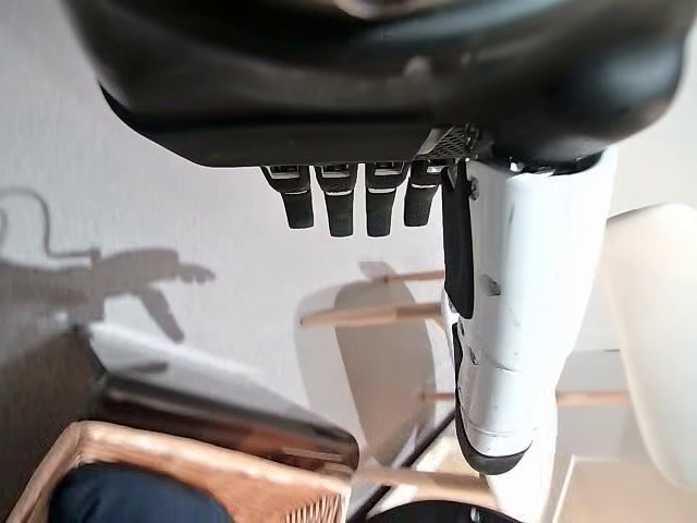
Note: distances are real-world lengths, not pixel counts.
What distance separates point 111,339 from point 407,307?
455 mm

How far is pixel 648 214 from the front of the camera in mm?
488

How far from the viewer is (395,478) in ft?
2.17

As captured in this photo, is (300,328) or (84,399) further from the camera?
(300,328)

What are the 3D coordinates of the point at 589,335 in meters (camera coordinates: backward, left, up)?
(-1.341, -0.881, -0.299)

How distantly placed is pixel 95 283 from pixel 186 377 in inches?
7.94

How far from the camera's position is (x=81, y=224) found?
52.5 cm

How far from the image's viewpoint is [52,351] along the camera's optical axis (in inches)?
18.61

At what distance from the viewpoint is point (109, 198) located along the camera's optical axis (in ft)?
1.83

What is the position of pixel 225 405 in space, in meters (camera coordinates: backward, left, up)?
(-0.293, 0.109, -0.124)

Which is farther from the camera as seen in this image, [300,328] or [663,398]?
[300,328]

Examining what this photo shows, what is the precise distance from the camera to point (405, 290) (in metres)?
1.10

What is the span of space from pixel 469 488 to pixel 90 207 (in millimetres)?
728

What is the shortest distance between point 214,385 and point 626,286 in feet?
2.21

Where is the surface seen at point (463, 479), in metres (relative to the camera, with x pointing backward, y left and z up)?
(-0.574, -0.172, -0.363)

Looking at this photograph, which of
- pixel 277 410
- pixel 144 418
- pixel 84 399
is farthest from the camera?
pixel 277 410

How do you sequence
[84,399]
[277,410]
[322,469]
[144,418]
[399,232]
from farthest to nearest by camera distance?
[399,232]
[277,410]
[84,399]
[322,469]
[144,418]

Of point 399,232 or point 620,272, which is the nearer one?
point 620,272

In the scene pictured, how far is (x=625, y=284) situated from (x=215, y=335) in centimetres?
66.6

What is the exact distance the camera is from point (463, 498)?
1.820ft

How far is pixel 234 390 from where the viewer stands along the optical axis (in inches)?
25.13

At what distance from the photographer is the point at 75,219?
1.711ft

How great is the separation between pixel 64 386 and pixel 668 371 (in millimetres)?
873
